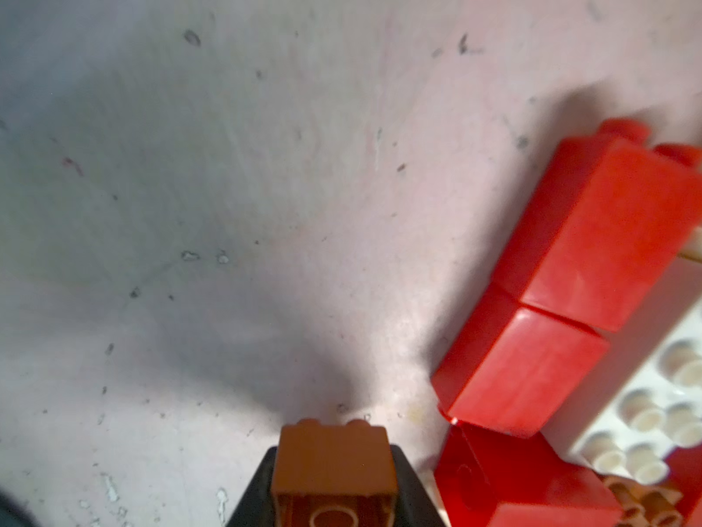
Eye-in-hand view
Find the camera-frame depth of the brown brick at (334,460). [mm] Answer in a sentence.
The camera is separated from the brown brick at (334,460) by 74 mm.
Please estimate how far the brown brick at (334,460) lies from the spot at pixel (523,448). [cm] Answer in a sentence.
The actual distance between the brown brick at (334,460) and the spot at pixel (523,448) is close to 6.6 cm.
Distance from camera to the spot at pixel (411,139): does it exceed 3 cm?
yes
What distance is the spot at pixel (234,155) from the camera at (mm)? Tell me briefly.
The depth of the spot at pixel (234,155) is 72 mm.
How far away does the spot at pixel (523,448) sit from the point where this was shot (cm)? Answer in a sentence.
The spot at pixel (523,448) has a depth from the camera of 9.8 cm.
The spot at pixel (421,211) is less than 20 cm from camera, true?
yes
